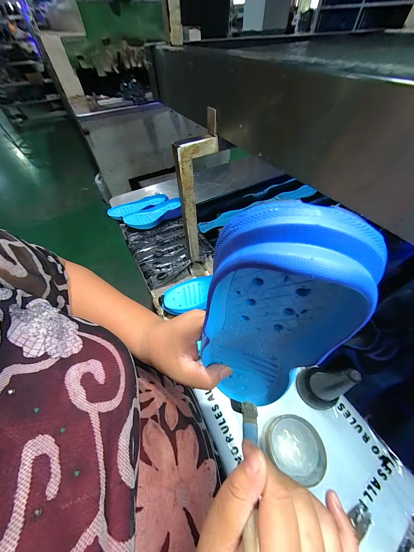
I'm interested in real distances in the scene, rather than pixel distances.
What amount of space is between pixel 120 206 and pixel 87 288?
573 mm

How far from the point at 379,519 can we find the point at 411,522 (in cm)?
4.4

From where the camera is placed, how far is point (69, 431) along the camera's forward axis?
125mm

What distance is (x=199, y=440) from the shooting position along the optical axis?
25.5 centimetres

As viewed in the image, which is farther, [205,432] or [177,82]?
[177,82]

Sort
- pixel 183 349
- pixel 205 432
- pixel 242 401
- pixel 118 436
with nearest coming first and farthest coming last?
pixel 118 436
pixel 183 349
pixel 242 401
pixel 205 432

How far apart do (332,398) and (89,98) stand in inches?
78.35

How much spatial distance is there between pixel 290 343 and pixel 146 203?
2.488 feet

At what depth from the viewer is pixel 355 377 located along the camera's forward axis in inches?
10.37

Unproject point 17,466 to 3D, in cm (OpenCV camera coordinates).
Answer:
(-9.7, 9.7, 10.1)

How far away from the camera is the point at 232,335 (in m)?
0.160

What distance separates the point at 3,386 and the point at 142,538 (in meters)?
0.171

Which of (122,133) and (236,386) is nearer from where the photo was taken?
(236,386)

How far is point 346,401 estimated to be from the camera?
1.221 ft

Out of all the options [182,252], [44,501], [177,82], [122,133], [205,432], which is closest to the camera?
[44,501]

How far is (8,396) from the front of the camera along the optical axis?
0.110 meters

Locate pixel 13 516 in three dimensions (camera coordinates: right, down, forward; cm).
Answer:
(-9.2, 11.4, 9.4)

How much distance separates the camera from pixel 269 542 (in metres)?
0.118

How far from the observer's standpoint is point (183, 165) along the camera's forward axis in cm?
34.2

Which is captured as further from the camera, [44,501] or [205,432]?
[205,432]

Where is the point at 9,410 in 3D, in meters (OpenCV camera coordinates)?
(-0.108, 0.074, 0.108)

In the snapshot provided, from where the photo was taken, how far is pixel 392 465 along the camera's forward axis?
0.321m

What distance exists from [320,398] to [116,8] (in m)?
1.915
